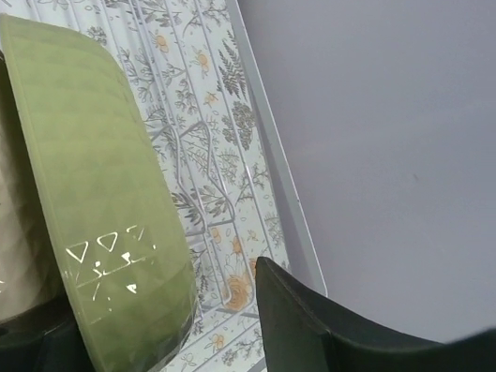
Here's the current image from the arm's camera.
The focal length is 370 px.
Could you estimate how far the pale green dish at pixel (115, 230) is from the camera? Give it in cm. about 9.5 cm
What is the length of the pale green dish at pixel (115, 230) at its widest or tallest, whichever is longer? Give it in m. about 0.105 m
